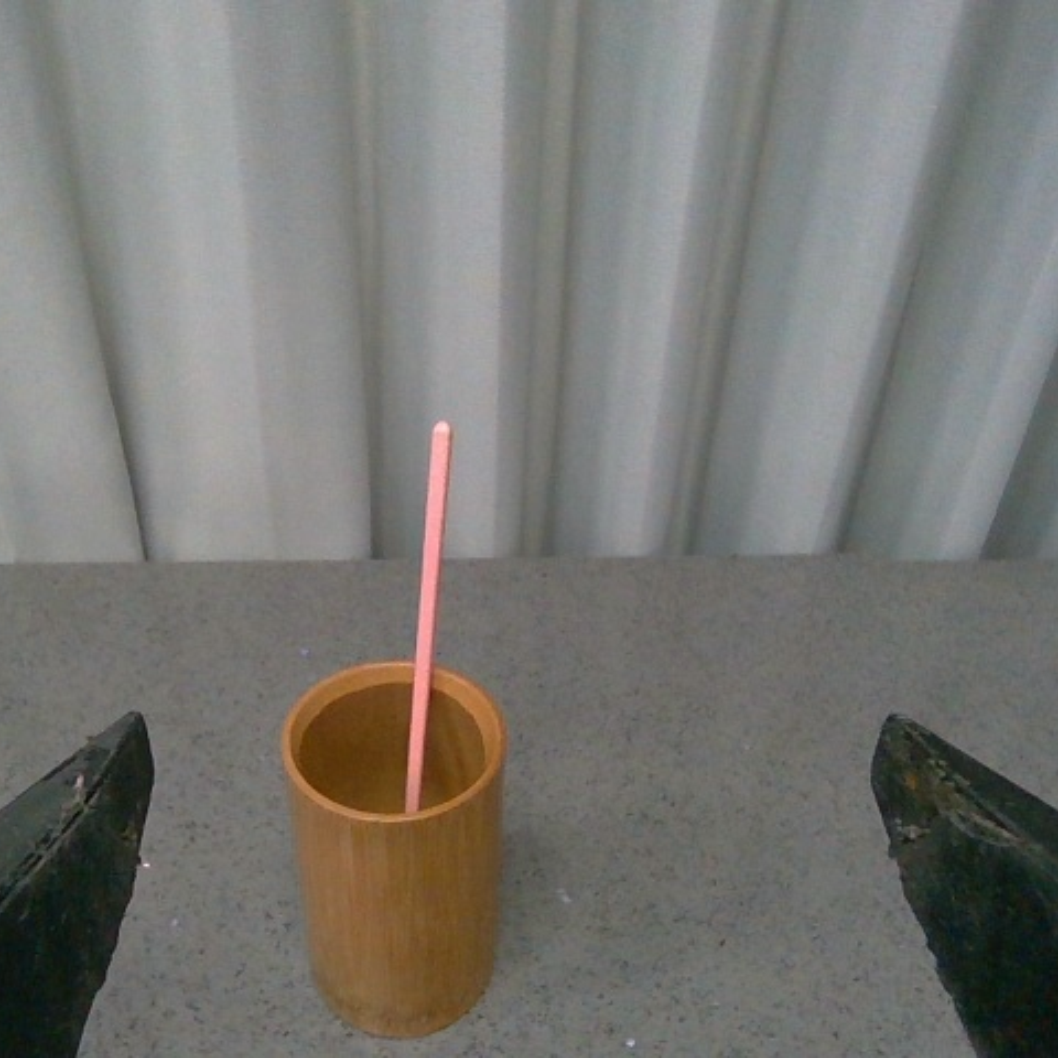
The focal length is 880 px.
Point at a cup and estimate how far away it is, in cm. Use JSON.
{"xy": [395, 887], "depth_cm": 29.8}
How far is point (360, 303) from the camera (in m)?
0.59
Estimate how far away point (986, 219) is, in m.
0.57
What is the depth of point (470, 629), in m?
0.58
